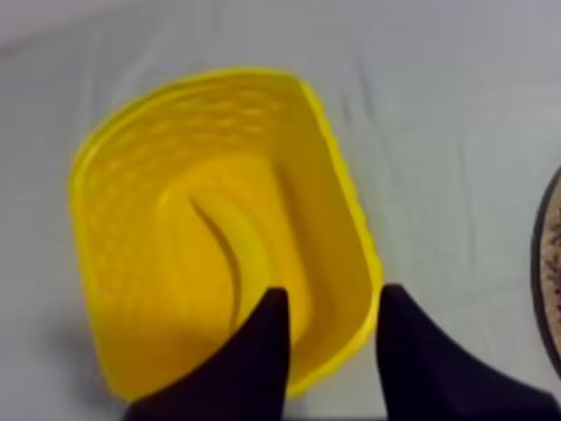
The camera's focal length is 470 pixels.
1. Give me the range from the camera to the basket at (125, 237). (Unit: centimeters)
In this image, the depth of the basket at (125, 237) is roughly 36.8 centimeters.
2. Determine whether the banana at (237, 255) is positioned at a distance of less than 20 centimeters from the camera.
No
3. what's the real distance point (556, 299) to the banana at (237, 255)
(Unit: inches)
Measured in 3D, the distance from point (556, 299) to the banana at (237, 255) is 10.9 inches.
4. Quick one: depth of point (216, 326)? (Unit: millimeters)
Point (216, 326) lies at roughly 370 millimeters from the camera.
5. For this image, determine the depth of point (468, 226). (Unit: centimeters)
Point (468, 226) has a depth from the camera of 39.6 centimeters.
